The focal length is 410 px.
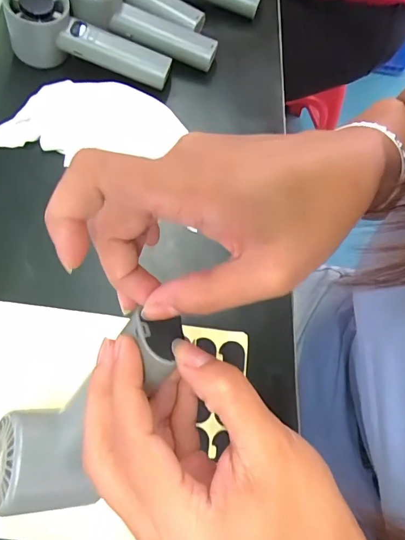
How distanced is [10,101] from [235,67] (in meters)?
0.240

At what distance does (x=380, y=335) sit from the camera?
0.217 m

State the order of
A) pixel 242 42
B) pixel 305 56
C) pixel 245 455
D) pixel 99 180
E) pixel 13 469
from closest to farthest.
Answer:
pixel 99 180, pixel 245 455, pixel 13 469, pixel 242 42, pixel 305 56

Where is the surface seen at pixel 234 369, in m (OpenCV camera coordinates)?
(0.013, 0.041, 0.171)

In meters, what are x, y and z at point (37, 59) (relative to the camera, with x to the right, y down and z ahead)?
(-0.162, -0.207, 0.393)

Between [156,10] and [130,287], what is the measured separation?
35.1 cm

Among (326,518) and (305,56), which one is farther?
(305,56)

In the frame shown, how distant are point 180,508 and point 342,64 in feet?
2.630

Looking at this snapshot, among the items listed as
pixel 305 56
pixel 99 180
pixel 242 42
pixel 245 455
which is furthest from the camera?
pixel 305 56

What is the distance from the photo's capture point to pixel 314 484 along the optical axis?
16.9cm

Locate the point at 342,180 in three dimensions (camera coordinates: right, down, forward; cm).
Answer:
(5.8, -3.7, 17.1)

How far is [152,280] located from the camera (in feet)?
0.605

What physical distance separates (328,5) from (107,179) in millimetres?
694

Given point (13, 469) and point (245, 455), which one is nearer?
point (245, 455)

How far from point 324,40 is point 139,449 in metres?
0.760

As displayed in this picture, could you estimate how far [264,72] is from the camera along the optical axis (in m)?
0.457

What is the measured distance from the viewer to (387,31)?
28.13 inches

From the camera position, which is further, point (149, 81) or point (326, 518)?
point (149, 81)

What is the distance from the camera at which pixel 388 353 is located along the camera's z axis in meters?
0.213

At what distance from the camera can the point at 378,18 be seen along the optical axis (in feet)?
2.259

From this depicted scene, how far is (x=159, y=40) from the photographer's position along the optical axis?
0.397 meters

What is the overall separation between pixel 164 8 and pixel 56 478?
42.4cm

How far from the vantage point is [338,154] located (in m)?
0.183
